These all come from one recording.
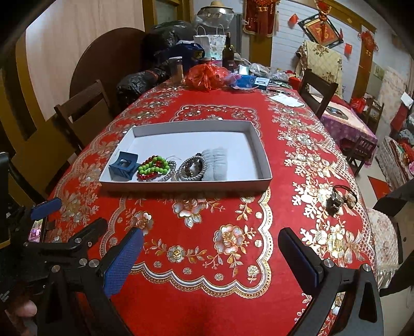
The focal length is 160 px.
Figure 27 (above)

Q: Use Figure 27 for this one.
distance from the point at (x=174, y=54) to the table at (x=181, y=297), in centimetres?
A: 105.2 centimetres
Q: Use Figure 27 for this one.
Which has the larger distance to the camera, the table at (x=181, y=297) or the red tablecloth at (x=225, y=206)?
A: The red tablecloth
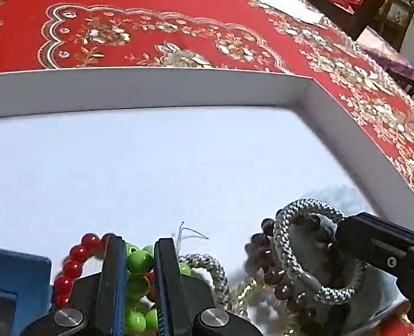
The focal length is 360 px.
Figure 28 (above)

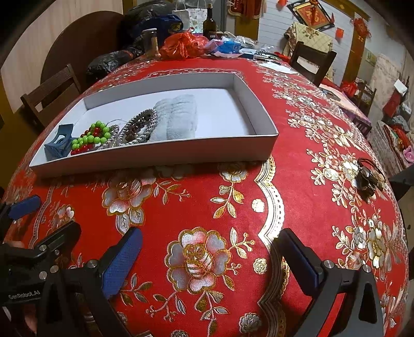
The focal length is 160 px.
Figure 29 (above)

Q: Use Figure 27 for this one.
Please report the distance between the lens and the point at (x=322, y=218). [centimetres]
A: 23.9 centimetres
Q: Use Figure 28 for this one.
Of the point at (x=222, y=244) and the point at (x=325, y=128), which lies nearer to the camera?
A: The point at (x=222, y=244)
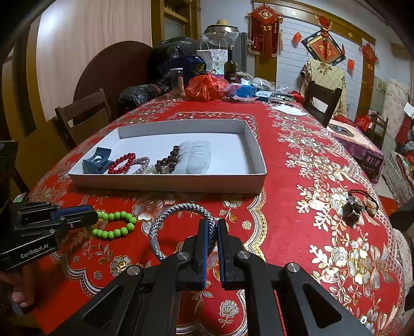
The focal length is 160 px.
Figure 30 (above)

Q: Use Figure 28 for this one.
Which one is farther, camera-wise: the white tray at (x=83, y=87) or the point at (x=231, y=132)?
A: The point at (x=231, y=132)
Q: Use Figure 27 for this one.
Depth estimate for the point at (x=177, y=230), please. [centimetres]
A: 24.4 centimetres
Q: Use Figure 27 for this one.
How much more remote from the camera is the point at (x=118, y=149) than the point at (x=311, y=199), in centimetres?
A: 8.3 centimetres
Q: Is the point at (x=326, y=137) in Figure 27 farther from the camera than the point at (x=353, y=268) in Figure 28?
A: Yes
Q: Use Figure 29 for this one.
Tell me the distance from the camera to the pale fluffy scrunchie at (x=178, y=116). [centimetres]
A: 14.1 centimetres
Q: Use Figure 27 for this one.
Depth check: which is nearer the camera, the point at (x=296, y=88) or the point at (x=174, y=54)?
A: The point at (x=174, y=54)
